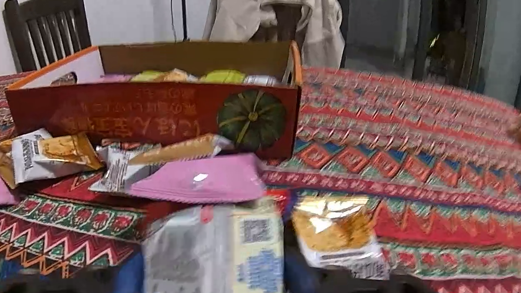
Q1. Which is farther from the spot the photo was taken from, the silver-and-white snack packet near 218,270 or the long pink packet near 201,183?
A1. It would be the long pink packet.

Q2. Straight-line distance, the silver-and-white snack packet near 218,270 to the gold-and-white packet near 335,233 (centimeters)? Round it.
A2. Just about 8 centimeters.

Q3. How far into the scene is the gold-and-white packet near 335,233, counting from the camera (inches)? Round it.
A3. I'd say 7 inches.

